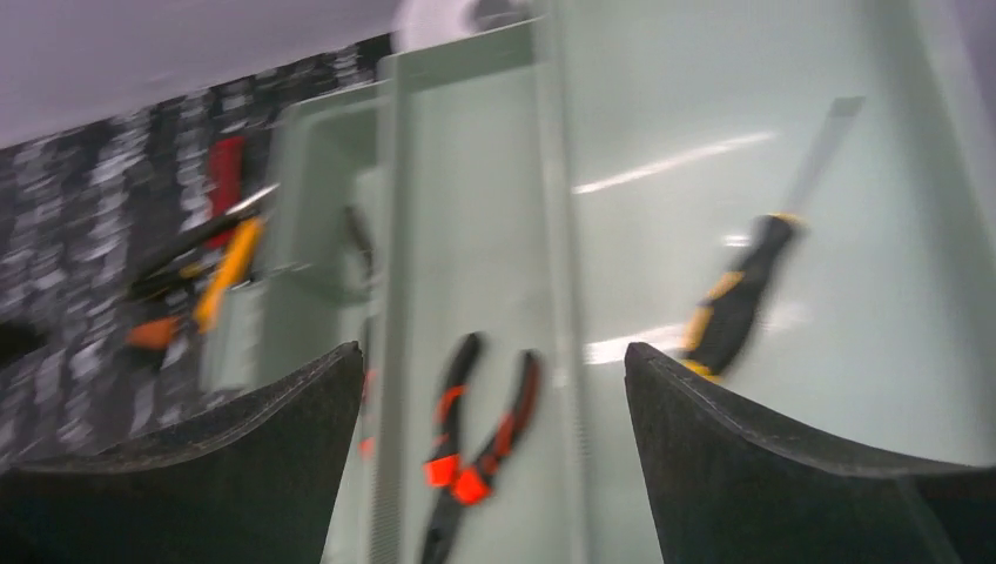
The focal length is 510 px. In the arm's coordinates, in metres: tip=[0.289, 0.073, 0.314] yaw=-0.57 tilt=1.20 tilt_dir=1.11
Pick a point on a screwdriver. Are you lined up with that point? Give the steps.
Screwdriver: at (717, 331)
Where the gripper would land if lowered straight down: (551, 392)
Offset right in the picture ≈ 0.075 m
Offset up in the picture ≈ 0.020 m
Picture right, in the arm's axes = (cos(yaw), sin(yaw)) = (cos(-0.57), sin(-0.57)) = (0.842, -0.540)
Picture up, in the arm's axes = (-sin(yaw), cos(yaw)) = (0.540, 0.842)
Move = offset right × picture right + offset up × picture up = 0.075 × (0.842, -0.540) + 0.020 × (0.540, 0.842) = (0.074, -0.024) m
New position = tip + move = (0.289, 0.073) + (0.074, -0.024) = (0.363, 0.049) m
Length of the move = √(0.074² + (-0.024)²) = 0.078 m
Lined up (within 0.02 m)? 0.078 ≥ 0.02, so no
